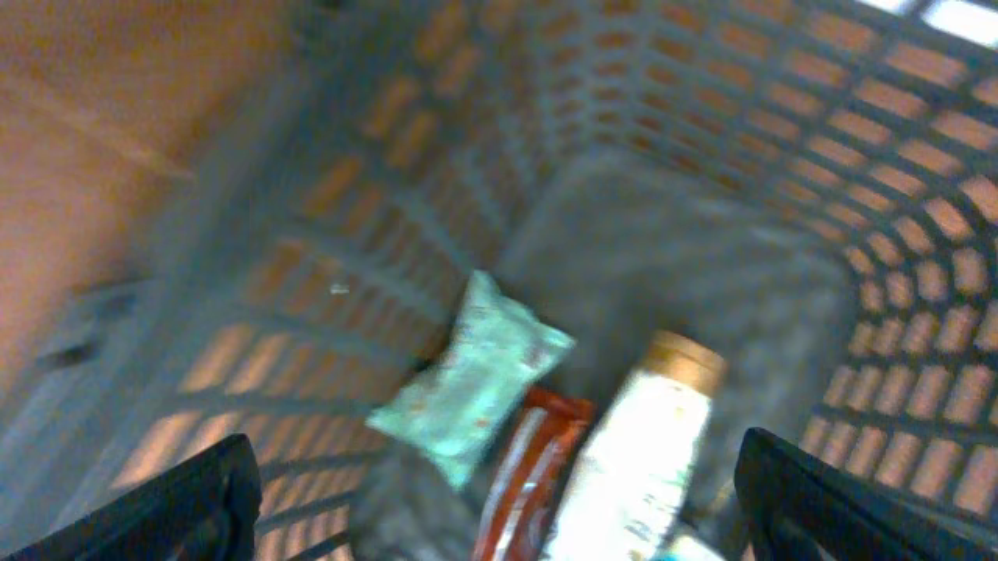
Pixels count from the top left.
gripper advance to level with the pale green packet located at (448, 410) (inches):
7
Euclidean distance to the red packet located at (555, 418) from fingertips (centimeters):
25
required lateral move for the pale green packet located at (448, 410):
left
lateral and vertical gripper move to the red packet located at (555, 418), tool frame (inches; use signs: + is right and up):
[1, -6]
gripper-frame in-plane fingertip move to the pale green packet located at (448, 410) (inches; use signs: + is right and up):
[-1, -6]
